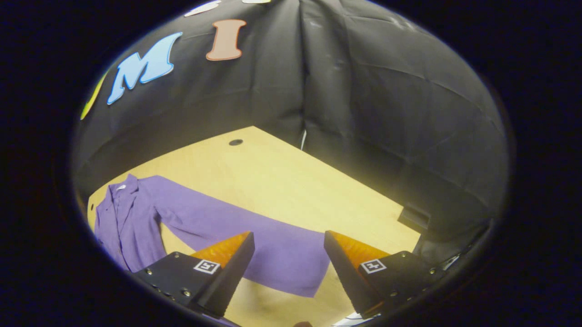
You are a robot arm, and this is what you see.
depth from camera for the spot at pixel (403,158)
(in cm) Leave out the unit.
42.5

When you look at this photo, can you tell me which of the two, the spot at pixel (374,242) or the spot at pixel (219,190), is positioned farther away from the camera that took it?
spot at pixel (219,190)

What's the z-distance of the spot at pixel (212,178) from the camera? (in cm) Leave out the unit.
31.7

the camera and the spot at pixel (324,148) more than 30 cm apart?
Yes.

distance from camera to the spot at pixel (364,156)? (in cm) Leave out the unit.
54.6

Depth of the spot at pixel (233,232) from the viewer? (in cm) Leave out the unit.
20.3

